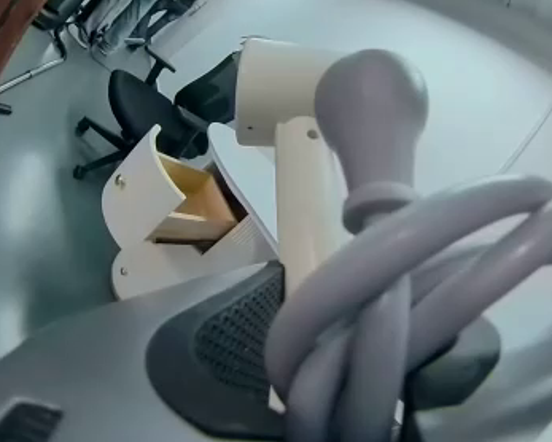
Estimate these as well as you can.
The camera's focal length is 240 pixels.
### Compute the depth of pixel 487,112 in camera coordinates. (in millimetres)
765 millimetres, roughly.

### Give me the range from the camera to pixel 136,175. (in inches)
Approximately 20.2 inches.

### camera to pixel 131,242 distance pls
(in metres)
Depth: 0.533 metres.

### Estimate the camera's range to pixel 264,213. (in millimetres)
627 millimetres or so.

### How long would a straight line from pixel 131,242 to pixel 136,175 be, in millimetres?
That's roughly 149 millimetres.

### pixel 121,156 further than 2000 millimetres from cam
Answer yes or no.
No

